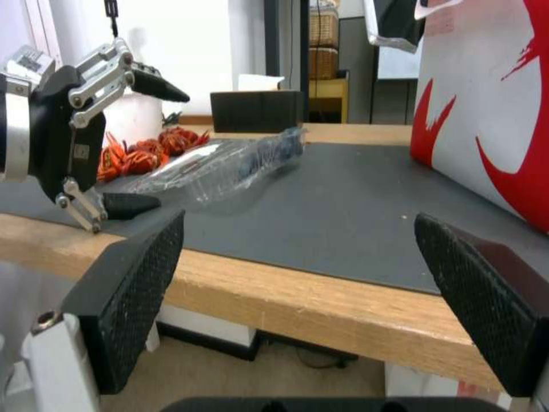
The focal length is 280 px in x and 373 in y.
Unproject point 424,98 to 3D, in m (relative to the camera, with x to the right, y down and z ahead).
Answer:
(0.218, -0.120, 0.400)

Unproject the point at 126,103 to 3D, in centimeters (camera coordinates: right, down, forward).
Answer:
(-27.3, -14.3, 50.2)

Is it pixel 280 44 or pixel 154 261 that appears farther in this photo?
pixel 280 44

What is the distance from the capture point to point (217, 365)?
45.01 inches

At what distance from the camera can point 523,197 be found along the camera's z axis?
0.250 metres

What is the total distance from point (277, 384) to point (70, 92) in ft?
3.448

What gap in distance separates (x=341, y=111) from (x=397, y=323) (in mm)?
2444

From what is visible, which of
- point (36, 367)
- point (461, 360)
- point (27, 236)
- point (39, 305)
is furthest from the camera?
point (39, 305)

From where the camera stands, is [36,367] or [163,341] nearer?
[36,367]

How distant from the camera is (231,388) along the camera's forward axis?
41.67 inches

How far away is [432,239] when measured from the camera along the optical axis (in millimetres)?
106

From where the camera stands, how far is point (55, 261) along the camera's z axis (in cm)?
26.2

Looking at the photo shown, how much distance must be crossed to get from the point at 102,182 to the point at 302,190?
30.0 centimetres

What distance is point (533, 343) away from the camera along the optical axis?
0.065 meters

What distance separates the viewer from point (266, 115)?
0.693 meters

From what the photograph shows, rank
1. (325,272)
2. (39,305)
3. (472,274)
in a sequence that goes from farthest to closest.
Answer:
(39,305)
(325,272)
(472,274)

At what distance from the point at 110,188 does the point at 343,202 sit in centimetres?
32.4

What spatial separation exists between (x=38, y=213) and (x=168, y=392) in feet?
2.972

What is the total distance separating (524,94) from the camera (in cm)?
24.0

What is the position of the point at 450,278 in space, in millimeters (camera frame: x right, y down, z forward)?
(61, 19, 95)

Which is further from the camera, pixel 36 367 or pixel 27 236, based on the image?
pixel 27 236

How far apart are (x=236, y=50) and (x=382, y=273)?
0.818 metres

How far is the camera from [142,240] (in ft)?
0.299
